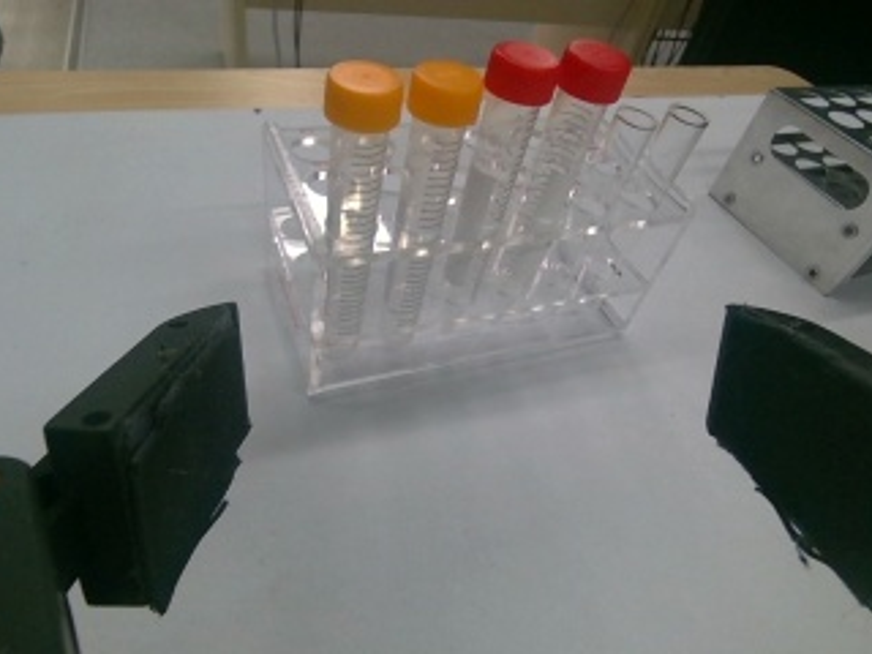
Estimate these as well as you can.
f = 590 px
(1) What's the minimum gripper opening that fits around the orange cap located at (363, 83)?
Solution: 0.020 m
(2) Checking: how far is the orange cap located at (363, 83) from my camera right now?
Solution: 0.156 m
